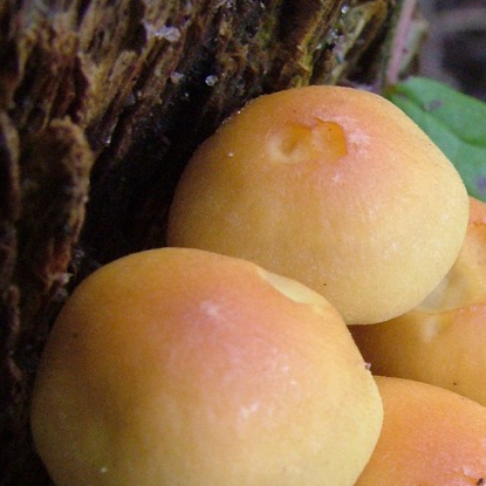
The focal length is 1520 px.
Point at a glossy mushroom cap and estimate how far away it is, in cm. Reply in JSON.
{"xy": [203, 404], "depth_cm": 11.8}
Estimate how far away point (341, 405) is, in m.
0.121
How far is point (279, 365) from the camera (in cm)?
11.9
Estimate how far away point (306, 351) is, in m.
0.121
